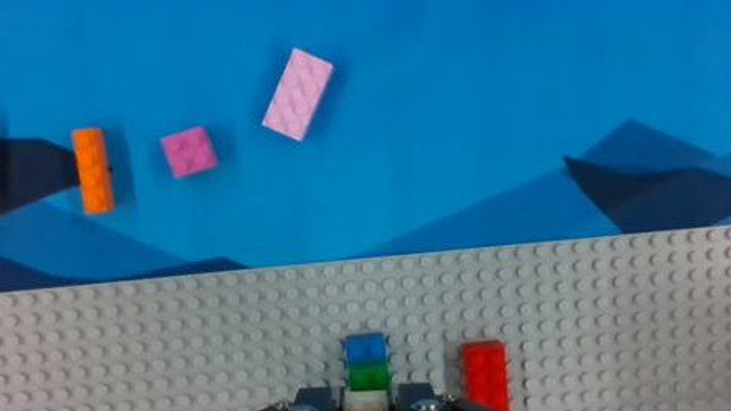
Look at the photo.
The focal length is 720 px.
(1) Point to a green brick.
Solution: (367, 378)
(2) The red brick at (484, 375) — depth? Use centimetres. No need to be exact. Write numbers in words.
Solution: Twenty-nine centimetres
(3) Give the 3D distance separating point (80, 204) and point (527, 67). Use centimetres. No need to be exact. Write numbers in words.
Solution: Nineteen centimetres
